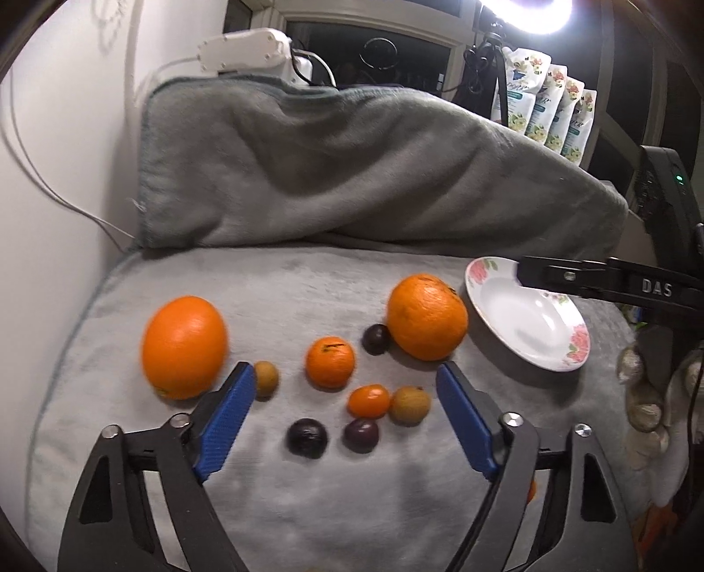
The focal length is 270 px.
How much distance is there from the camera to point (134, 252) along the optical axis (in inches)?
9.92

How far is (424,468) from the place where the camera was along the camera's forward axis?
0.479 ft

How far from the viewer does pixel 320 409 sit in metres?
0.18

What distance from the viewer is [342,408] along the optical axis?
0.18 m

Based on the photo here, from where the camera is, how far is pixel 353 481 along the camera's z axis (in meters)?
0.14

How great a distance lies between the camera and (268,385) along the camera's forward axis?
167 mm

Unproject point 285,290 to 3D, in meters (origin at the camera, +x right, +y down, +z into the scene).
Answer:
(-0.060, -0.002, 0.258)

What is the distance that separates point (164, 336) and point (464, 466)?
0.710 ft

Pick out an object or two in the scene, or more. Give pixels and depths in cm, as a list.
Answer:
- flowered plate (523, 325): 25.7 cm
- kumquat (368, 401): 16.8 cm
- brown longan (410, 405): 16.4 cm
- mandarin (330, 361): 17.7 cm
- smooth orange (184, 347): 14.2 cm
- grey blanket (307, 290): 26.2 cm

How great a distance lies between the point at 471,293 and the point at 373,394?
0.15 metres

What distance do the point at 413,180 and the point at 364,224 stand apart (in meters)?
0.08

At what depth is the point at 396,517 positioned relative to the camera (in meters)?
0.12

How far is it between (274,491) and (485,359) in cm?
20.7

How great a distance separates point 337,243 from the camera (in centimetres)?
33.3

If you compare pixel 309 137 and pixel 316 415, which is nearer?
pixel 316 415

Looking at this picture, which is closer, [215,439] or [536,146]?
[215,439]

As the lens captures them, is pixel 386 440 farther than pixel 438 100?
No

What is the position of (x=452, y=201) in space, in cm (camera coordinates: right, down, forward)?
(12.7, -11.0, 29.5)
